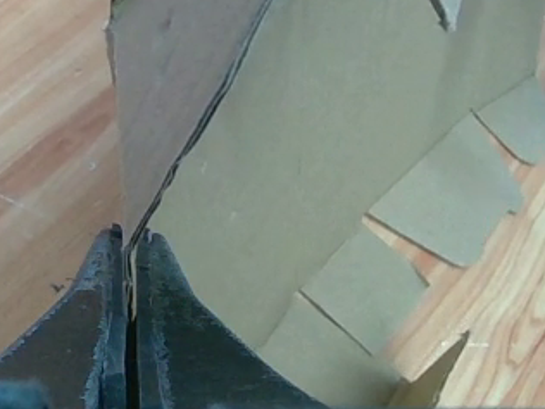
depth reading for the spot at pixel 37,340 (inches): 3.5
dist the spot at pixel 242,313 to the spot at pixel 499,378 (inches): 4.7
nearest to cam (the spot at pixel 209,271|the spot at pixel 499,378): spot at pixel 209,271
